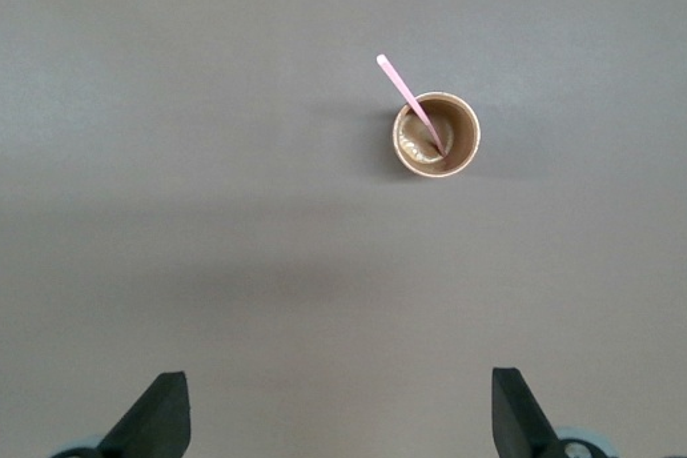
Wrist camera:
fingertip distance (the orange-brown cup at pixel <452, 149>) (millimetres)	436
